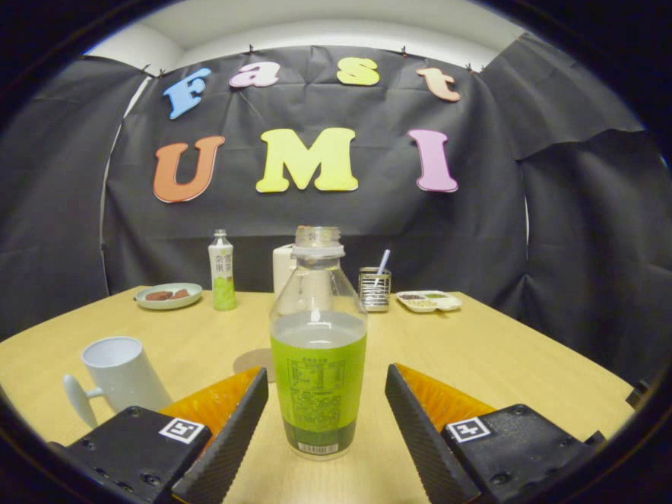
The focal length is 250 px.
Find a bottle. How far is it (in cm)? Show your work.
Pixel: (317, 317)
Endpoints: (271, 342), (365, 342)
Span in the image = 365 - 271 = 94 px
Actual span ≈ 5.4 cm
Distance from the camera = focal length · actual span / span in the image = 250 · 5.4 / 94 = 14.4 cm
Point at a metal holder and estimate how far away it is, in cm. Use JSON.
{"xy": [374, 283], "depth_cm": 57.9}
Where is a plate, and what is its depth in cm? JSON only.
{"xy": [161, 305], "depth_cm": 49.5}
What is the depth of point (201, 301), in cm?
60.9
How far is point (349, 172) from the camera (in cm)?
76.9
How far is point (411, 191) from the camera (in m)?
0.771
